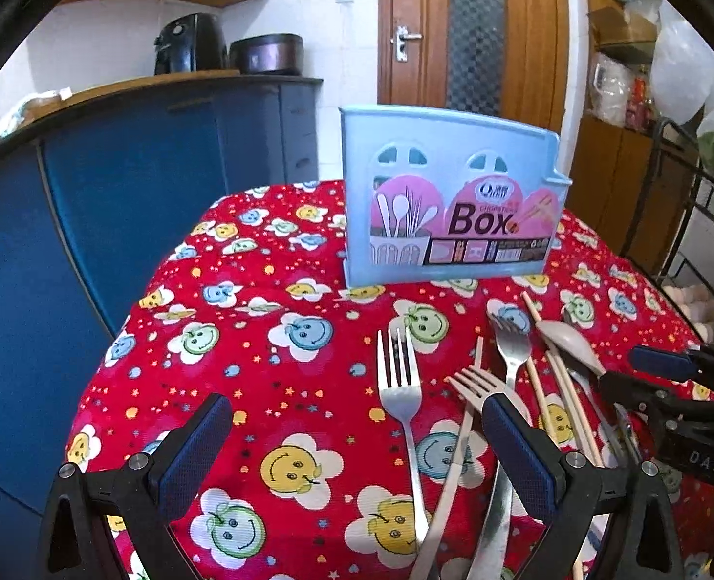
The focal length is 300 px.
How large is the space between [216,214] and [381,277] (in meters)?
0.281

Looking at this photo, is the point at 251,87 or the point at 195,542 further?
the point at 251,87

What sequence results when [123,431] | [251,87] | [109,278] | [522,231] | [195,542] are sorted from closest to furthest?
[195,542]
[123,431]
[522,231]
[109,278]
[251,87]

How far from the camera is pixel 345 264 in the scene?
0.273 meters

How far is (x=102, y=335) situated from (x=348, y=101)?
4.318 ft

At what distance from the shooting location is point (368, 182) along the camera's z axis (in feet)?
0.614

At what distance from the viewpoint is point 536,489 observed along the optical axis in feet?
0.193

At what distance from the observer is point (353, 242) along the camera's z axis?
0.717 feet

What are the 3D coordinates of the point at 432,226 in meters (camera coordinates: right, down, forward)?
(0.052, -0.044, 0.204)

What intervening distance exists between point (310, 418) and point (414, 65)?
1.393 meters

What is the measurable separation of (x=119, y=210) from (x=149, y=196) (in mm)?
78

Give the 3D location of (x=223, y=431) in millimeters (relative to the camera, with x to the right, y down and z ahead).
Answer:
(-49, 50, 93)

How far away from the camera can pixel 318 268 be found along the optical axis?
10.67 inches

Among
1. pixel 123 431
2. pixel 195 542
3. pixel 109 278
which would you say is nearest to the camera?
pixel 195 542

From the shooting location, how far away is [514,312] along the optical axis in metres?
0.206

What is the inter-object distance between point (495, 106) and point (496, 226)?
127.2cm

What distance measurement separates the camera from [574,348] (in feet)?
0.518

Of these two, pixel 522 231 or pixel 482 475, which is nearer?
pixel 482 475

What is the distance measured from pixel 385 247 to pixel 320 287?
67 mm

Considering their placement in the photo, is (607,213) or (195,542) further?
(607,213)

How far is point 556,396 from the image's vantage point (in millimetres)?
147

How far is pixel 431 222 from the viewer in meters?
0.202

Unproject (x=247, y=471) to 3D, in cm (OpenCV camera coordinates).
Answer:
(-5.3, 8.5, 11.8)
